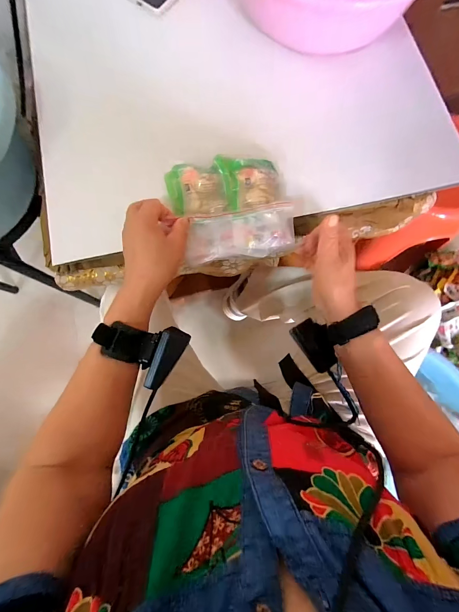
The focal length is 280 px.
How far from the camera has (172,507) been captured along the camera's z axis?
0.203 meters

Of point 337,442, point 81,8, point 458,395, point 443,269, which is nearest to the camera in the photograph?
point 337,442

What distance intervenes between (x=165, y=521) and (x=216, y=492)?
0.042 m

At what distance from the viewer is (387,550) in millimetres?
181

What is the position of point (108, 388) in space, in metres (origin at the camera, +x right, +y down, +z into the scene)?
(-0.124, 0.085, 0.289)

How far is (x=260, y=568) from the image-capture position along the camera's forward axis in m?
0.175

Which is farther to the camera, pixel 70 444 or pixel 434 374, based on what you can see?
pixel 434 374

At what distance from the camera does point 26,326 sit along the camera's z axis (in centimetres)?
88.4

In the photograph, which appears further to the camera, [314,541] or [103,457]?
[103,457]

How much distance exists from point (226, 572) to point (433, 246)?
0.894 metres

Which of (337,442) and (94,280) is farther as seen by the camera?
(94,280)

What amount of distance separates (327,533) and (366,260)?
774 mm

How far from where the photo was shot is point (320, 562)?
0.164m

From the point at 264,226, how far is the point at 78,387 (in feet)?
0.910

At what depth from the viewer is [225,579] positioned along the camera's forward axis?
17.1 cm

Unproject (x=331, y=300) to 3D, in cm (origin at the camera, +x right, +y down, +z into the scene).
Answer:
(11.9, -0.7, 32.9)

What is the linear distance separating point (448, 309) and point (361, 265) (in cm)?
23.9

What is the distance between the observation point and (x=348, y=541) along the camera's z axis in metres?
0.166

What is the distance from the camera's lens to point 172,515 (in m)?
0.198

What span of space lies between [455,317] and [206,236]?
0.688m

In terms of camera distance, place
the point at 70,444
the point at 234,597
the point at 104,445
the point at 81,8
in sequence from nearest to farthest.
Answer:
the point at 234,597 → the point at 70,444 → the point at 104,445 → the point at 81,8

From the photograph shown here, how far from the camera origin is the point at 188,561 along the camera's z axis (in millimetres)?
177

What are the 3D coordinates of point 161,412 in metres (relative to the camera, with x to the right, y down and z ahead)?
(-0.098, 0.155, 0.411)
